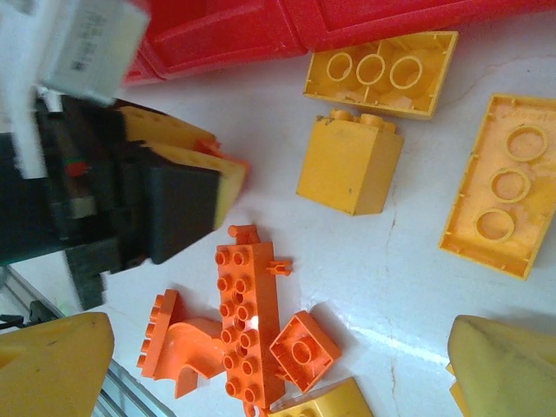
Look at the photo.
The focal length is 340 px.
What is the depth value of the surface at x=29, y=360? -> 6.6 cm
Tell me the distance from the viewpoint to the long orange brick at x=252, y=321. -> 20.1 cm
